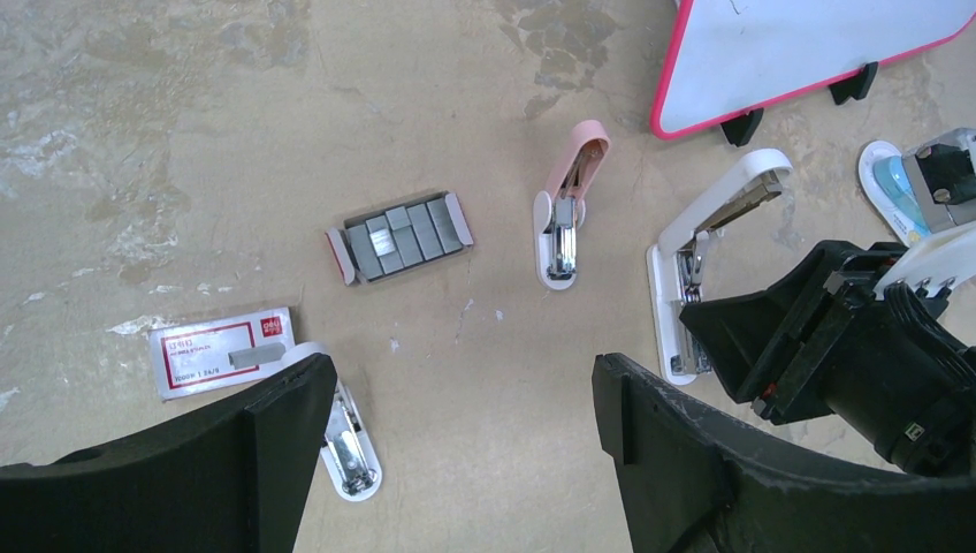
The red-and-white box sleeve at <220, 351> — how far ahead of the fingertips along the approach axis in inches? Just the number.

2.6

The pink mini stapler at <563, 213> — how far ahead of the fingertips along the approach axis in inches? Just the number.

6.8

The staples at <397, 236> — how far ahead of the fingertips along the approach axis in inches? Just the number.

5.7

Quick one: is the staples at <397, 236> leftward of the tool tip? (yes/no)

Yes.

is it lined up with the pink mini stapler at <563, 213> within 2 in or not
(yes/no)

No.

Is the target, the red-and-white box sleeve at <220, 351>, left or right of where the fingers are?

left

